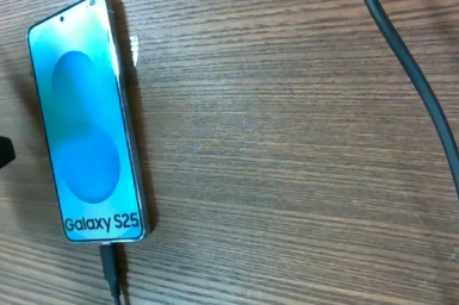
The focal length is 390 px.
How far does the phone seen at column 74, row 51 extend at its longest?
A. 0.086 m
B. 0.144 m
B
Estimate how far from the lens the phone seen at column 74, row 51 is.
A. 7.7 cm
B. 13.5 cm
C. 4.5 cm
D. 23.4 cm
D
